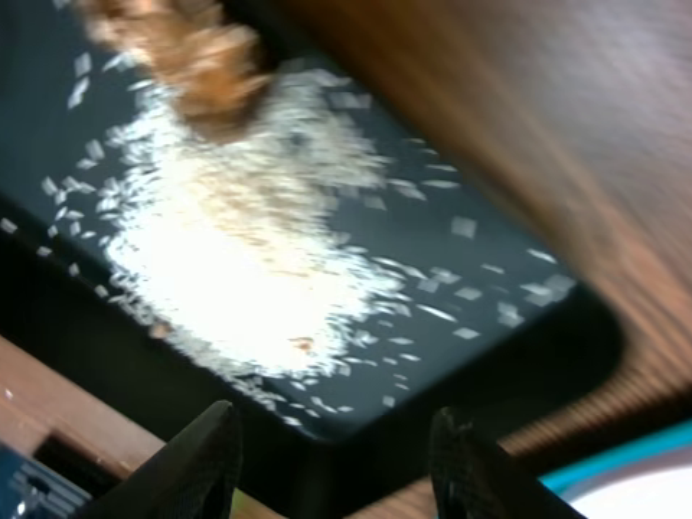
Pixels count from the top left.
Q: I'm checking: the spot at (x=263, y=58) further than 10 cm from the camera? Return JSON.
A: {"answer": true}
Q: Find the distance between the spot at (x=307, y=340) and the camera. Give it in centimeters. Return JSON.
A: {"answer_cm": 21.2}
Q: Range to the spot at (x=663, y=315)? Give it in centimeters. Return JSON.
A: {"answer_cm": 17.2}
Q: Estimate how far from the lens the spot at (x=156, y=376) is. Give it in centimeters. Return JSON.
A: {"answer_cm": 22.8}
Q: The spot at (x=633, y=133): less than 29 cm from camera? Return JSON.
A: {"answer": true}
